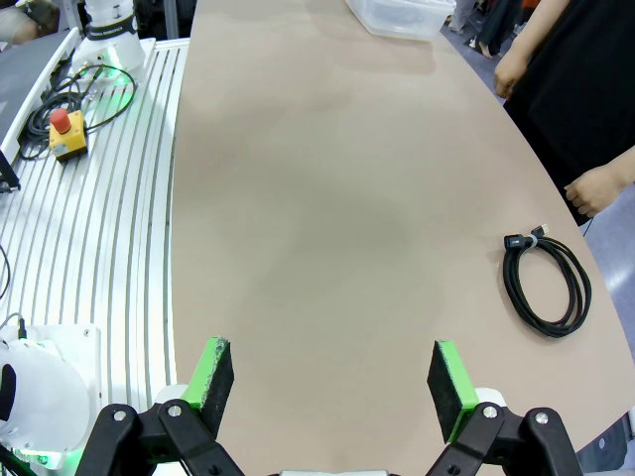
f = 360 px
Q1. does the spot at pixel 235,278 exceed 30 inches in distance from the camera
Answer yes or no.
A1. No

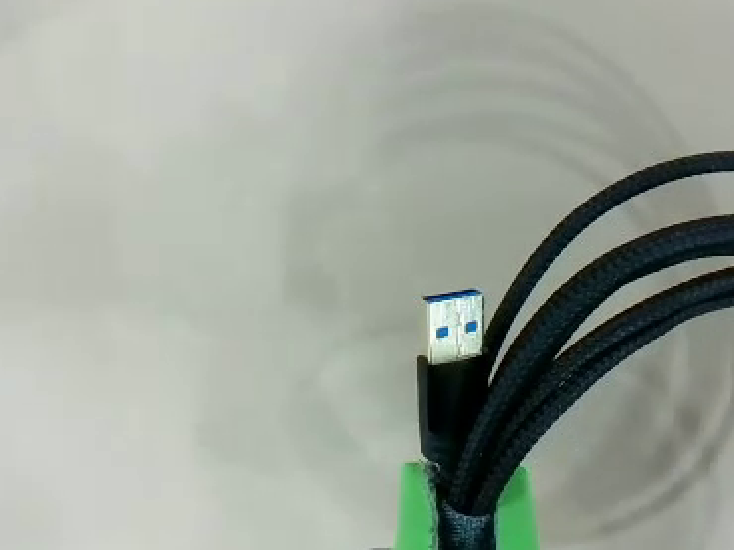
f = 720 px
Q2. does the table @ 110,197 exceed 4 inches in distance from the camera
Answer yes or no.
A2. Yes

